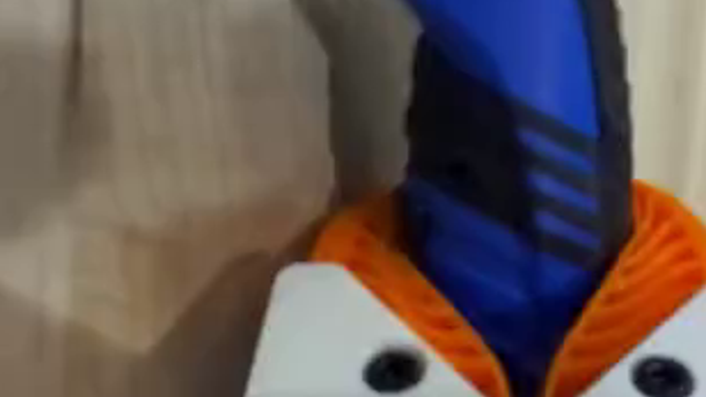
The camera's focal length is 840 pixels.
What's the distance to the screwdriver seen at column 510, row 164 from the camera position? 14.5 cm
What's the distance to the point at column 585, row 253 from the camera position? 14.8 cm
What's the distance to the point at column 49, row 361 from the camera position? 14.0 cm
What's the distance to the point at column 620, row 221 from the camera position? 15.1 cm
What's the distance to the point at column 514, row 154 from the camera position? 14.4 cm
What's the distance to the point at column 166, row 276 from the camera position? 15.0 cm
